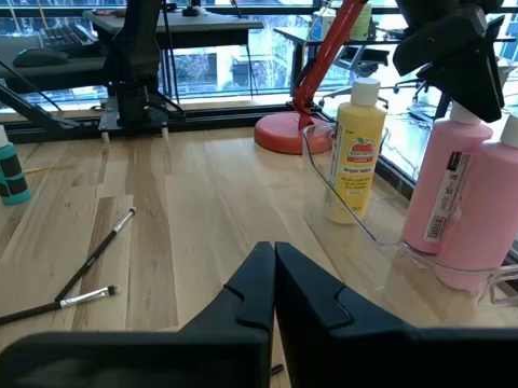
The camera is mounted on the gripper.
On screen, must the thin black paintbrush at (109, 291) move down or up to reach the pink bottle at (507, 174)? up
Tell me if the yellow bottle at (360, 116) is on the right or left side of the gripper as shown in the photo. right
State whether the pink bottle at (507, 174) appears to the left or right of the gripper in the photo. right
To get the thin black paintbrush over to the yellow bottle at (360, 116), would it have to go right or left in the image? right
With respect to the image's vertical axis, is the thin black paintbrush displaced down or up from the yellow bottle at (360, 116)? down
